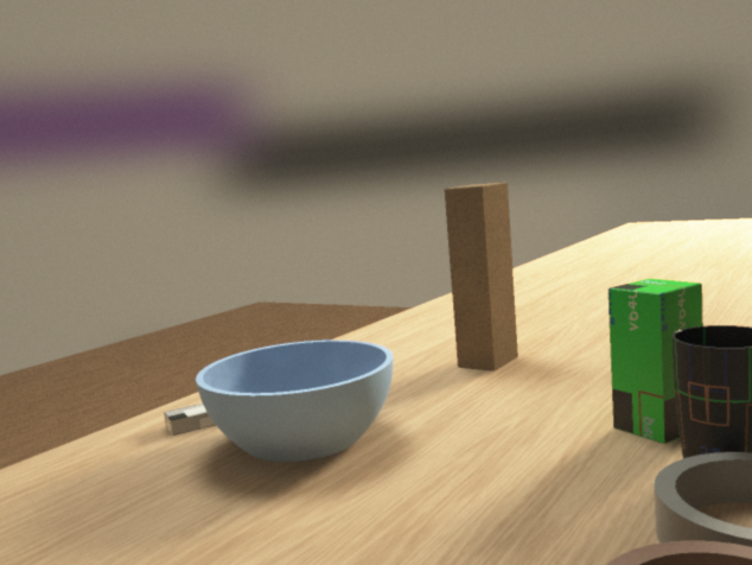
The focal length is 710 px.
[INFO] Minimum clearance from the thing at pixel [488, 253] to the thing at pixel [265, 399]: 13.0 centimetres
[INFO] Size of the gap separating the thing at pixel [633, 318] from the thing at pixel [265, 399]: 15.0 centimetres
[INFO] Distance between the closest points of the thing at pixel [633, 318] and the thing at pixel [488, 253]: 16.7 centimetres
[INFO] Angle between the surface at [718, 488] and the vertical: 0°
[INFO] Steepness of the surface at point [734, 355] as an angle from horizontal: 90°
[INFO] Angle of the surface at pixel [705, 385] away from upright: 2°
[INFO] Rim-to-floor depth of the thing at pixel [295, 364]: 5.4 centimetres
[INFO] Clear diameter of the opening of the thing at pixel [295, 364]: 13.4 centimetres
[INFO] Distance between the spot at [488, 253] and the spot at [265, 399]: 27.3 centimetres
